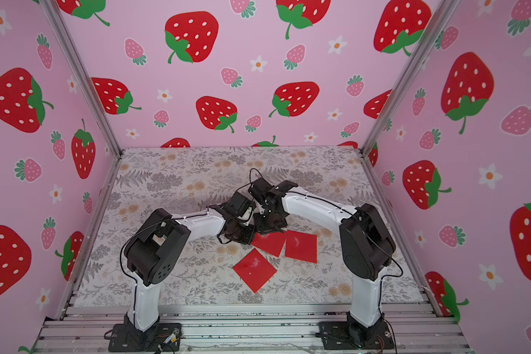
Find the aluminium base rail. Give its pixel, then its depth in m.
(215, 338), 0.763 m
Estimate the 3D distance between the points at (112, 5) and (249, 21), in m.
0.431
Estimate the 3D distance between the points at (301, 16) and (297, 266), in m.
0.824
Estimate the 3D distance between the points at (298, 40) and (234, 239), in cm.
70.9
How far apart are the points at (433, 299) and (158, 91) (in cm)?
123.1
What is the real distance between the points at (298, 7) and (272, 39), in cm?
11.9
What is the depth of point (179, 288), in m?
0.847
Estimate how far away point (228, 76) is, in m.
0.996
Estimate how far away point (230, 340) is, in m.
0.759
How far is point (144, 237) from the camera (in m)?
0.532
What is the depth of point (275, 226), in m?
0.822
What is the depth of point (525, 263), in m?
0.600
